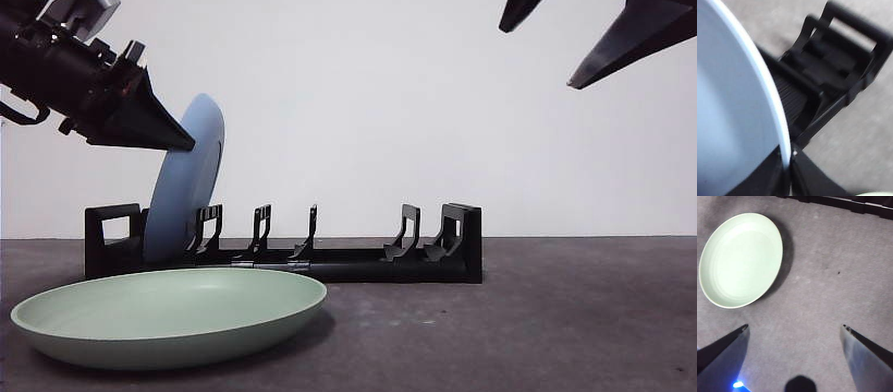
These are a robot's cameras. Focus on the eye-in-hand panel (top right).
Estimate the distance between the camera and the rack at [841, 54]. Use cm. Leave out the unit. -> 38.0
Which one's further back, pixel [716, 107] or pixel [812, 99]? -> pixel [812, 99]
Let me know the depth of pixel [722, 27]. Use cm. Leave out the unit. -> 12.1
